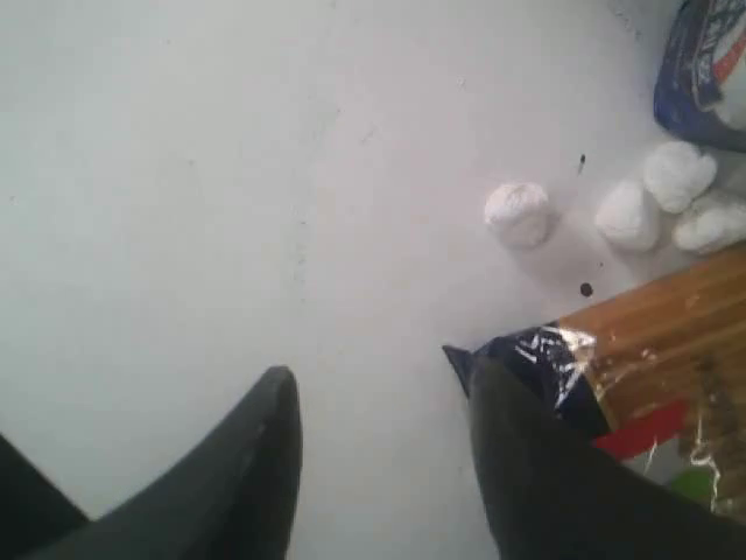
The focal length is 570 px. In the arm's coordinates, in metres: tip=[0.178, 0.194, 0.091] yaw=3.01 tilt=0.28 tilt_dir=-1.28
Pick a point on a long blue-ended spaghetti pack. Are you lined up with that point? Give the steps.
Long blue-ended spaghetti pack: at (654, 338)
Where the gripper would land: (399, 326)
Gap right in the image: about 0.077 m
Gap up in the image: about 0.005 m (as if seen from straight overhead; perspective puts the point's pixel below the landing spot)
Image right, in the arm's axes = (cos(yaw), sin(yaw)) = (cos(3.01), sin(3.01)) = (-0.991, 0.131)
Image up, in the arm's axes = (-sin(yaw), cos(yaw)) = (-0.131, -0.991)
Move = gap right * image right + gap up * image up = 0.077 * (-0.991, 0.131) + 0.005 * (-0.131, -0.991) = (-0.077, 0.005) m
Goal = tip + move = (0.178, 0.194) + (-0.077, 0.005) = (0.101, 0.199) m
Length of the move = sqrt((-0.077)^2 + 0.005^2) = 0.077 m
Lined up (within 0.02 m)? 0.077 >= 0.02, so no
